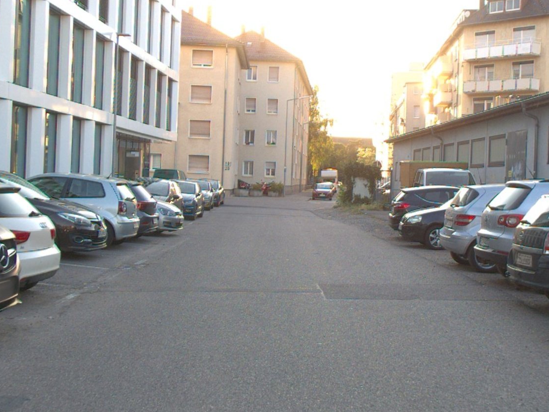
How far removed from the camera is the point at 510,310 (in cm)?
962

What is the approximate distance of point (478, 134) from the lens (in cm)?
2970

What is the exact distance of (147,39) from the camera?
138ft

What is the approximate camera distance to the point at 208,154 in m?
65.8

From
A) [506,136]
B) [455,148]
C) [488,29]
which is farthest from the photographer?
[488,29]

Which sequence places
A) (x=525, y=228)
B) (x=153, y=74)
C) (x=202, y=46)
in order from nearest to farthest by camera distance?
(x=525, y=228) < (x=153, y=74) < (x=202, y=46)

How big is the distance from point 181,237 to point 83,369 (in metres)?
14.7

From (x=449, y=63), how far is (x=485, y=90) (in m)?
10.0

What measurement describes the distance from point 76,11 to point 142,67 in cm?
1008

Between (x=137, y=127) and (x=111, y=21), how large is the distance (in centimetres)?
595

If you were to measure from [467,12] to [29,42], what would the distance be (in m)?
55.9

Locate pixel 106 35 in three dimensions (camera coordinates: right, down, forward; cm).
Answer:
(-698, -679, 3314)

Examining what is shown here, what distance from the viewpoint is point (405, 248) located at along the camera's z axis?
18673 millimetres

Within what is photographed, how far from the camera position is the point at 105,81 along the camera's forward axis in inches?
1349

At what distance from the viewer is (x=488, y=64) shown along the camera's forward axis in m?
69.8

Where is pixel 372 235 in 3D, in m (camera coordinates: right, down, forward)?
(2.88, 0.81, 23.30)

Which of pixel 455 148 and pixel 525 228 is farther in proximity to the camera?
pixel 455 148

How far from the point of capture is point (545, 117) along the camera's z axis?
22809mm

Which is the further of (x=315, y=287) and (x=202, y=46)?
(x=202, y=46)

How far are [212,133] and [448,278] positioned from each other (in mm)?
53922

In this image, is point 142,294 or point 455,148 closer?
point 142,294

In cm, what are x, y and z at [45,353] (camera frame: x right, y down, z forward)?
(-203, 124, 715)

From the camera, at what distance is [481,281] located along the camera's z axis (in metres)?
12.5
